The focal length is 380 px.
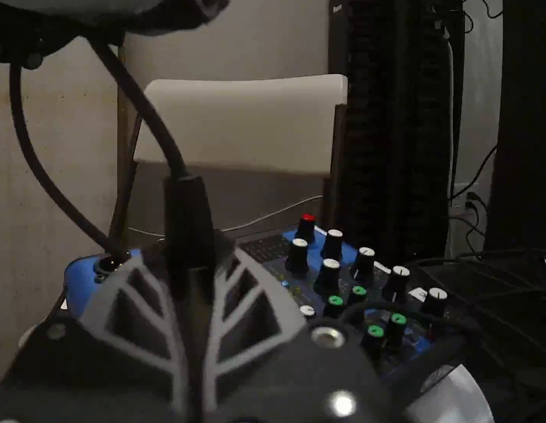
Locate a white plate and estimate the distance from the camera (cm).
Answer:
(449, 421), 19.0 cm

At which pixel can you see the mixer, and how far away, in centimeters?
[357, 288], 21.7 centimeters

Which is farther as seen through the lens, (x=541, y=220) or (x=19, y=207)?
(x=19, y=207)

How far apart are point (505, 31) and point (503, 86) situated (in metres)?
0.073

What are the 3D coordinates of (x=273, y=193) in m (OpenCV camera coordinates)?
(0.009, -0.054, 1.186)

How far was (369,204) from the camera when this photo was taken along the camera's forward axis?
1.122 metres

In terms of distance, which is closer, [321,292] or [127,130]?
[321,292]

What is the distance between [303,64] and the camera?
1.081 meters

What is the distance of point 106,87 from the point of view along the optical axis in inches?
32.91

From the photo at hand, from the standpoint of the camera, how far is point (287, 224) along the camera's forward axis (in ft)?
4.022

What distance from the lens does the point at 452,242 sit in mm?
1305

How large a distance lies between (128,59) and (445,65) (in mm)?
891

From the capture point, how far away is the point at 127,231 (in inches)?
39.45

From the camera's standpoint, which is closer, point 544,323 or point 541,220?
point 544,323

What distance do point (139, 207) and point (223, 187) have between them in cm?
26.0

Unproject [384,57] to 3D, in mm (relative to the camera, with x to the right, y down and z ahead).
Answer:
(309, -408, 1008)

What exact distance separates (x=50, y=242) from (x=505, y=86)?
95.9cm

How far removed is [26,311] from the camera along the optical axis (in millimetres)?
851

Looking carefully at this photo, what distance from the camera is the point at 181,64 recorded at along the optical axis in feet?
3.256

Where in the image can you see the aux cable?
(151, 123)
